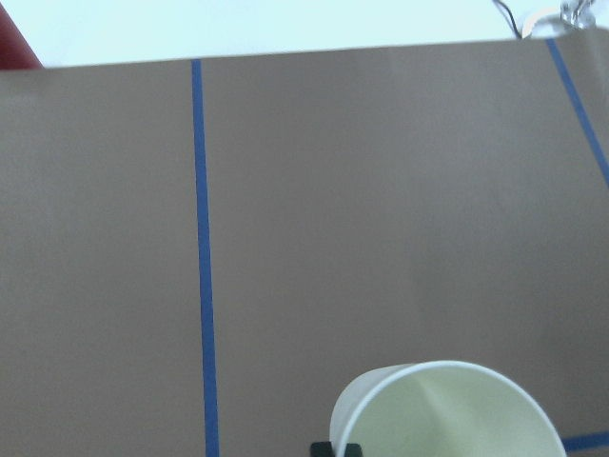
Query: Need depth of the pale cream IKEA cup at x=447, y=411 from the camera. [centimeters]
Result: 22.0 cm
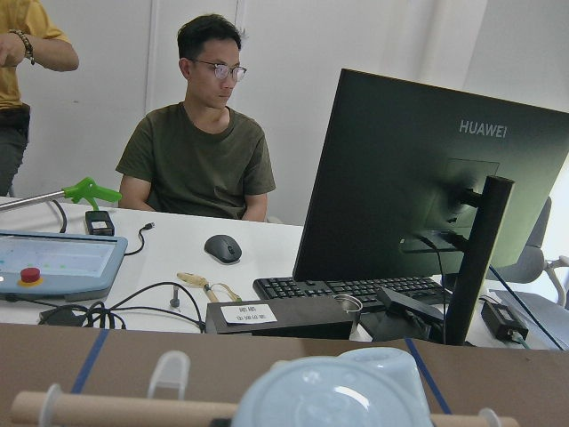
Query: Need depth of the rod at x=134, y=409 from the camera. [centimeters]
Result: 19.0 cm
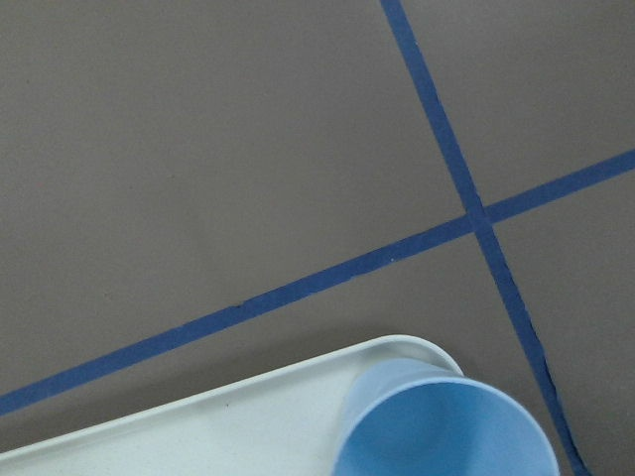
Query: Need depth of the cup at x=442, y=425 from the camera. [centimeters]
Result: 23.2 cm
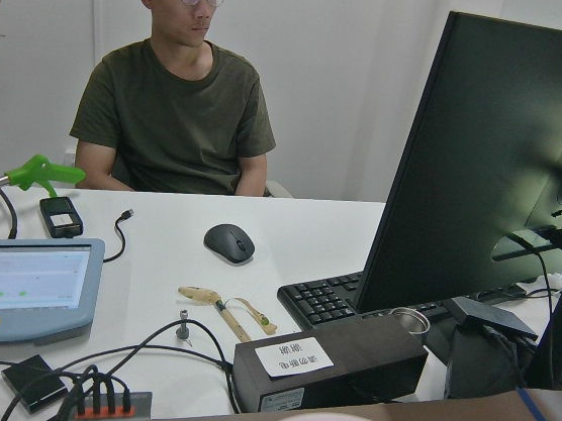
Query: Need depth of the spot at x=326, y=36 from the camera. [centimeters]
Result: 219.0 cm
